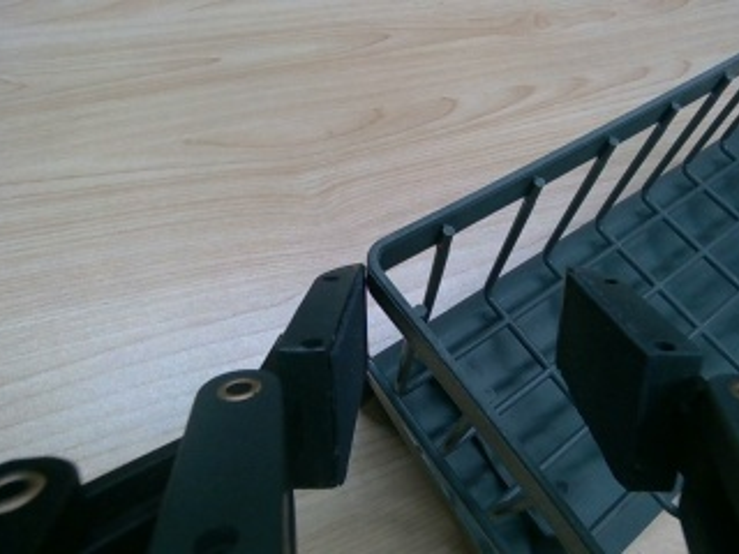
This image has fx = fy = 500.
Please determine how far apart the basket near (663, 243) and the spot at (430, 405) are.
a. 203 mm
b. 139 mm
b
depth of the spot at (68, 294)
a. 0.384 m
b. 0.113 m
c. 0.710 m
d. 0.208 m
d
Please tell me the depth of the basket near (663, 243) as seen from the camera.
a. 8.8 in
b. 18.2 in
a
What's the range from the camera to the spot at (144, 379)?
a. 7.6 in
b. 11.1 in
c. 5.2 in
a
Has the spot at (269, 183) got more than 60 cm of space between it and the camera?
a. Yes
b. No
b
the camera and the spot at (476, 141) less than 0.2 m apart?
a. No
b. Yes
a
